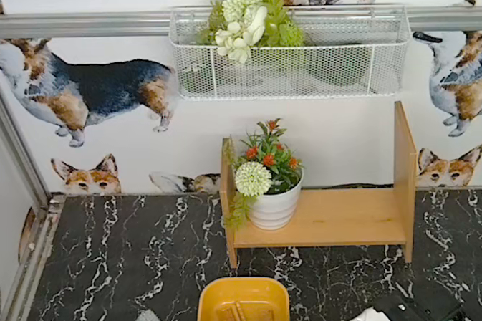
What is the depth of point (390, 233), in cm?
107.5
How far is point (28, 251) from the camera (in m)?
1.200
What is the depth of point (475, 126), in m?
1.148
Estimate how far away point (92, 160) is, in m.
1.200
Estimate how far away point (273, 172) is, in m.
0.971
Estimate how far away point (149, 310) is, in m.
1.030
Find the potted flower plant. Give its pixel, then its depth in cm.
(268, 173), 96.0 cm
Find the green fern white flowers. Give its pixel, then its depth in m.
(246, 18), 0.807 m
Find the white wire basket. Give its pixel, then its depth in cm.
(346, 51), 86.2 cm
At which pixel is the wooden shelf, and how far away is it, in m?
(255, 216), 1.032 m
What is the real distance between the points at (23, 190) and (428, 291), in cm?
91.0
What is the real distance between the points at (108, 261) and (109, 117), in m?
0.298
